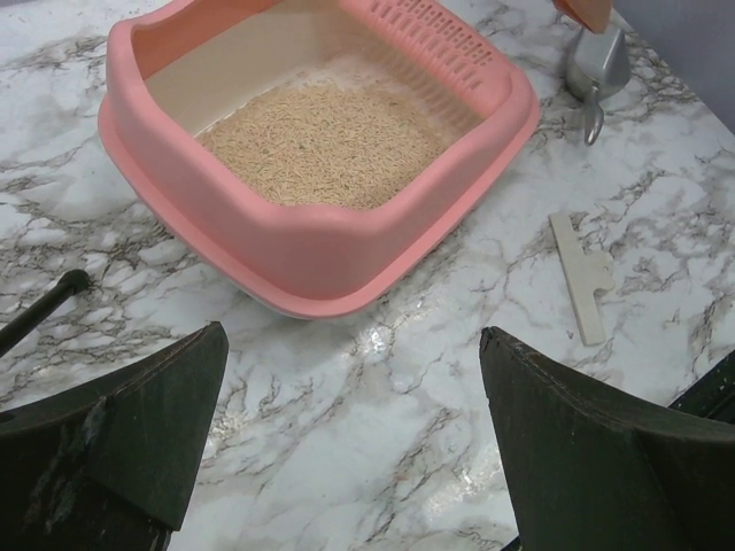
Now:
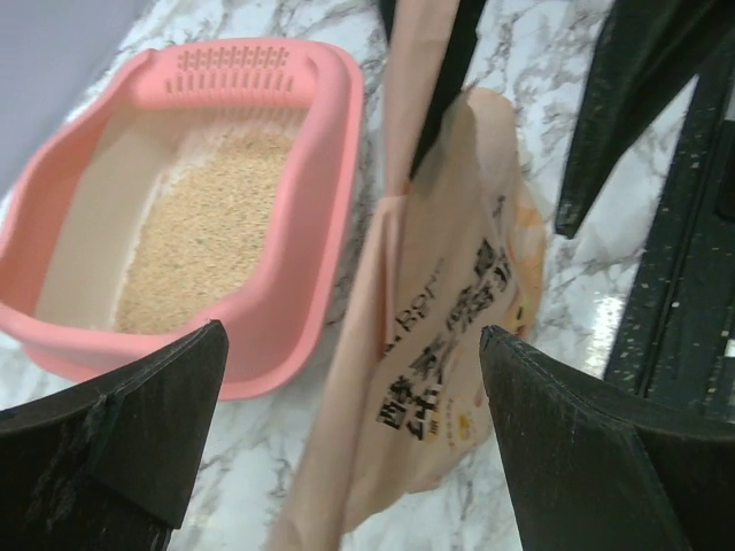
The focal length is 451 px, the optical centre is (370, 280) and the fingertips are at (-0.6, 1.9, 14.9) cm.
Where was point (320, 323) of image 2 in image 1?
[377, 295]
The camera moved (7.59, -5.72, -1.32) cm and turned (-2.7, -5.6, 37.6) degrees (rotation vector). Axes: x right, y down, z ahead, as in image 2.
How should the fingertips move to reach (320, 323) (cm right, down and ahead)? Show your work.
In image 1: (377, 295)
Lens distortion: small
Corrected for the turn = (377, 295) rotated by (2.7, 5.6, -37.6) degrees = (419, 254)
Disparity in x = 419 - 320 = 99 px
Pixels from centre = 419 - 370 = 49 px
Depth = (focal length * move right - pixels from centre * move ahead) / disparity = (451 * 7.59 - 49 * (-1.32)) / 99 = (3423.09 - (-64.68)) / 99 = 3487.77 / 99 = 35.2 cm
Right of the camera = (x - centre x) * depth / focal length = (320 - 370) * 35.2 / 451 = -3.9 cm
Down from the camera = (y - centre y) * depth / focal length = (323 - 280) * 35.2 / 451 = 3.4 cm
From the fingertips = (right, down, depth) - fingertips = (-3.9, 3.4, 35.2) - (-0.6, 1.9, 14.9) = (-3.3, 1.5, 20.3) cm
Between the fingers? no
